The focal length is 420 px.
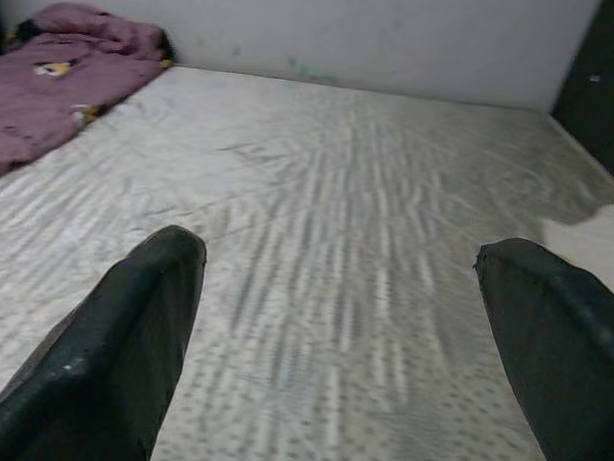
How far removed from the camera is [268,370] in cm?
50.3

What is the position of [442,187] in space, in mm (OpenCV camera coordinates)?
(292, -91, 889)

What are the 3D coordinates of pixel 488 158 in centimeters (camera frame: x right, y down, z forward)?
(45.3, -17.9, 102.9)

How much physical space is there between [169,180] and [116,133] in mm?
259

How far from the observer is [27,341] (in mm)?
510

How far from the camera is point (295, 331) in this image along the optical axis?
0.55 metres

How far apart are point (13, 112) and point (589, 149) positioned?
1.42m

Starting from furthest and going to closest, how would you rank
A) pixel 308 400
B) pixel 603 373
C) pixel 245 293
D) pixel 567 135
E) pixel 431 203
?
1. pixel 567 135
2. pixel 431 203
3. pixel 245 293
4. pixel 308 400
5. pixel 603 373

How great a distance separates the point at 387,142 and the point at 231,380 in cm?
74.0

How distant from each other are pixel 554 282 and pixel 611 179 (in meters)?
1.14

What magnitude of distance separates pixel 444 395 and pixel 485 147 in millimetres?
774

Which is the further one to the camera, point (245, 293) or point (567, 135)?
point (567, 135)

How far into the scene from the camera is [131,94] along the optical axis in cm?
115.1

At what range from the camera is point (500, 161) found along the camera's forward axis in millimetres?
1019

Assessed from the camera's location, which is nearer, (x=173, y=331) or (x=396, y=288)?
(x=173, y=331)

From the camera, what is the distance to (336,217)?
76.7 centimetres

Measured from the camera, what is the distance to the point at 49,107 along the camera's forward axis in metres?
0.98

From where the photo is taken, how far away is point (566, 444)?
0.07 meters

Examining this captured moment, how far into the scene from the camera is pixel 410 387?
50.1 cm

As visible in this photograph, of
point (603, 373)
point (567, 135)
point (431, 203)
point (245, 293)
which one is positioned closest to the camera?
point (603, 373)

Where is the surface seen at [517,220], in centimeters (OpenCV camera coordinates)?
(41.5, -1.9, 81.5)

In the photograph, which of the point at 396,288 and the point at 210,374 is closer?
the point at 210,374

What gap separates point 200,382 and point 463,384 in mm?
319
